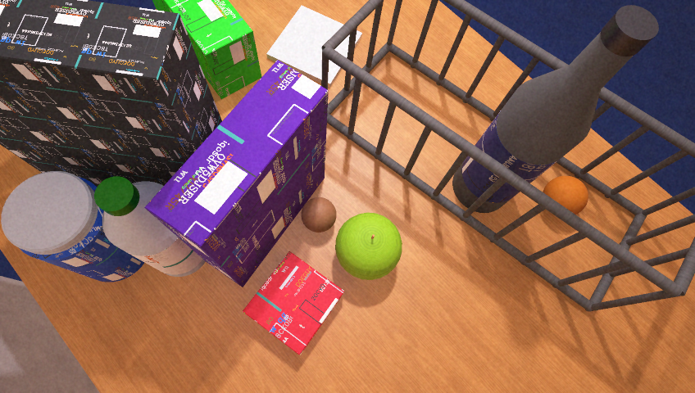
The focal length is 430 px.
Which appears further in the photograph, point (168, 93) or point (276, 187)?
point (276, 187)

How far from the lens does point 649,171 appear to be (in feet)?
1.660

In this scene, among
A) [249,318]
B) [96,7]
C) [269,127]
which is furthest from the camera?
[249,318]

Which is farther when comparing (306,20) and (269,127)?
(306,20)

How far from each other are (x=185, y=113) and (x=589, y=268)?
0.505 m

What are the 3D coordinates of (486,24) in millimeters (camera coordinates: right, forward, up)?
(157, 492, 196)

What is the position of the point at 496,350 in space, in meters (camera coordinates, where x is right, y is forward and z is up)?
(0.173, 0.505, -0.179)

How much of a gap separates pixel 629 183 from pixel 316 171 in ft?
1.273

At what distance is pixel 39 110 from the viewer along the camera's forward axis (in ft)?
1.084

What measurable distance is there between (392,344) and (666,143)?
129.3 centimetres

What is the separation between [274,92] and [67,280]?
343 millimetres

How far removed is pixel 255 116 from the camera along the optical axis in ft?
1.194

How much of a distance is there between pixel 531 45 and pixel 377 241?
276mm

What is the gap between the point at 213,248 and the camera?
34.9 centimetres

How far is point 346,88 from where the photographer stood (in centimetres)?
59.5

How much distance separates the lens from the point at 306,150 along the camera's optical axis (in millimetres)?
424

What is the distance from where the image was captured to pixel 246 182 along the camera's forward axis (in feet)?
1.126

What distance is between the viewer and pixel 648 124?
45.8 centimetres

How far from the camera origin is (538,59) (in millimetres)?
484

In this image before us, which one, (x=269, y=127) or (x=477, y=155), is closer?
(x=269, y=127)

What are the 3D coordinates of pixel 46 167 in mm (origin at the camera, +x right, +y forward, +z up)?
(-311, 448, 30)

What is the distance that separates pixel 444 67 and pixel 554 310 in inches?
13.48

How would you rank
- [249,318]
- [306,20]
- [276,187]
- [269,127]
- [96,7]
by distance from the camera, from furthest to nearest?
1. [306,20]
2. [249,318]
3. [276,187]
4. [269,127]
5. [96,7]
